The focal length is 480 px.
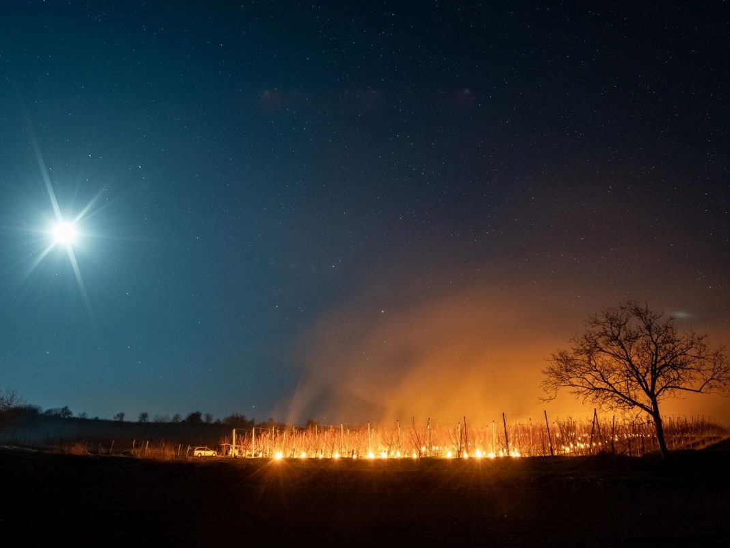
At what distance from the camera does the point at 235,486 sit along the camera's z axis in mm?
22082

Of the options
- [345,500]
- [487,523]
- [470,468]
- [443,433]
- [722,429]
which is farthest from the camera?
[722,429]

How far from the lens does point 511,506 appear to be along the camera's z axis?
1475 centimetres

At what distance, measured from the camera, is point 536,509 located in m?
14.0

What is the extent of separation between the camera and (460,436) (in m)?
29.3

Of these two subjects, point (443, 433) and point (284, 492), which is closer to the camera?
point (284, 492)

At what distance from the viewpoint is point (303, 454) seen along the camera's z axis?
34227 mm

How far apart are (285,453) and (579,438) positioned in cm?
2112

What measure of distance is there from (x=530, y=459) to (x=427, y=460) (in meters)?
5.24

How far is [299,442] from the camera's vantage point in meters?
37.5

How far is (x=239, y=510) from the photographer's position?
1700 centimetres

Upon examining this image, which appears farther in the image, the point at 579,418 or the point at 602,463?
the point at 579,418

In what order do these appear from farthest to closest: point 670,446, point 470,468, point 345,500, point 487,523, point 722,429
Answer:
point 722,429 > point 670,446 > point 470,468 > point 345,500 > point 487,523

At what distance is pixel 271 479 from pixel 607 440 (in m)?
20.1

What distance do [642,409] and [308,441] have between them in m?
23.9

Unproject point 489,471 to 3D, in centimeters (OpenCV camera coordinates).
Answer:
(540, 859, 2074)

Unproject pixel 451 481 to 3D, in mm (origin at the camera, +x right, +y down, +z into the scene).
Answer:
(3540, 8552, 19656)

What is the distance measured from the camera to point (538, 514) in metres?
13.4

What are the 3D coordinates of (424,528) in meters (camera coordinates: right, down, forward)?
(1.60, 6.85, 12.89)

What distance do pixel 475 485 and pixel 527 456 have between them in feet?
29.9

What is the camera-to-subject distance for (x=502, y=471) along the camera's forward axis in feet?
67.4

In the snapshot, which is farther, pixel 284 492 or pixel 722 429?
pixel 722 429

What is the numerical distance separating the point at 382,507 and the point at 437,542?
18.2 ft
